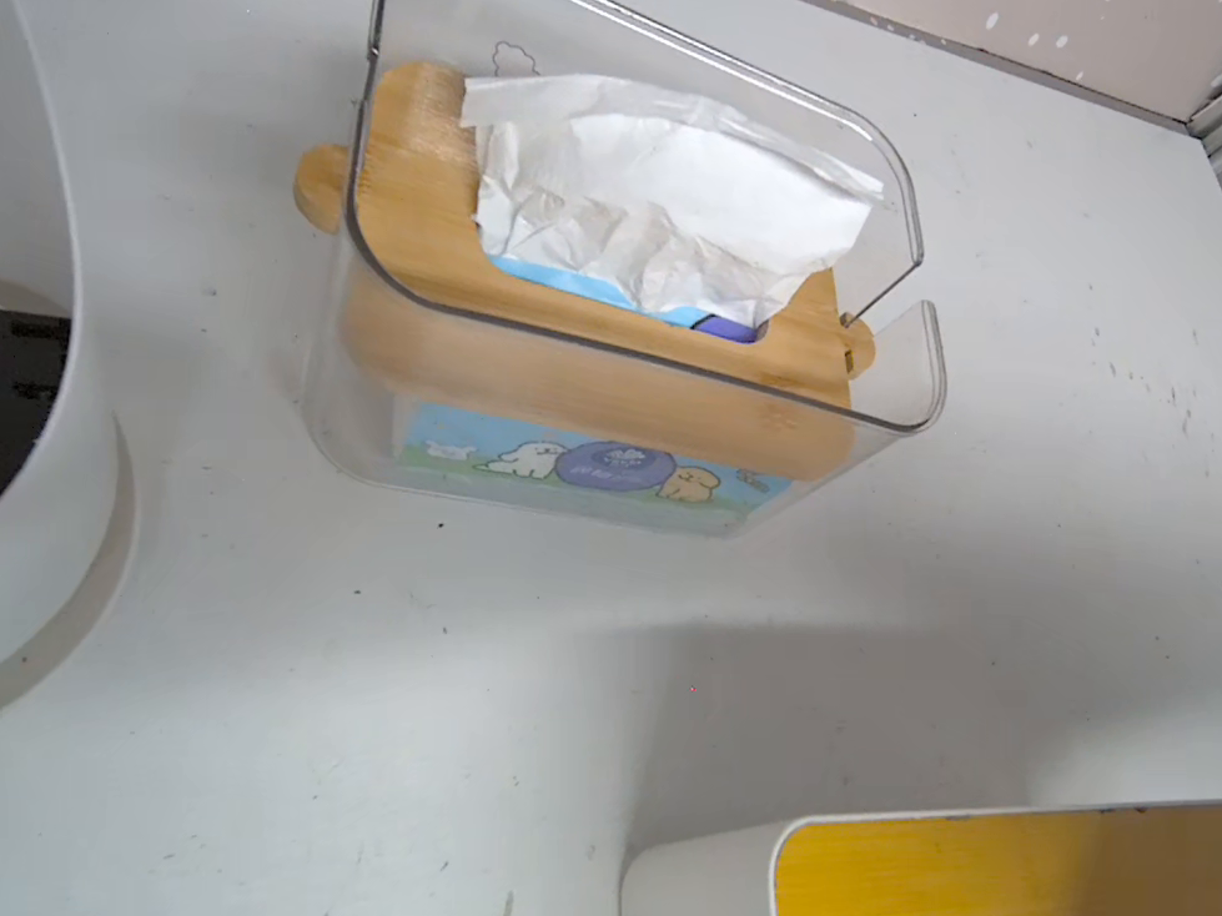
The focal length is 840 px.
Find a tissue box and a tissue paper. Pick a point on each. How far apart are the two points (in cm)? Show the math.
Tissue box: pixel (469, 361), depth ~ 21.9 cm
Tissue paper: pixel (644, 189), depth ~ 24.2 cm
Difference in the image plane ~ 6.6 cm
Depth difference = 24.2 - 21.9 = 2.3 cm
Total distance = sqrt(difference in the image plane**2 + depth difference**2) = sqrt(6.6**2 + 2.3**2) = 7.0 cm
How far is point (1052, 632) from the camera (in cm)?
41.7
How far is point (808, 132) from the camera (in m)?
0.29
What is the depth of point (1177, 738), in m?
0.43
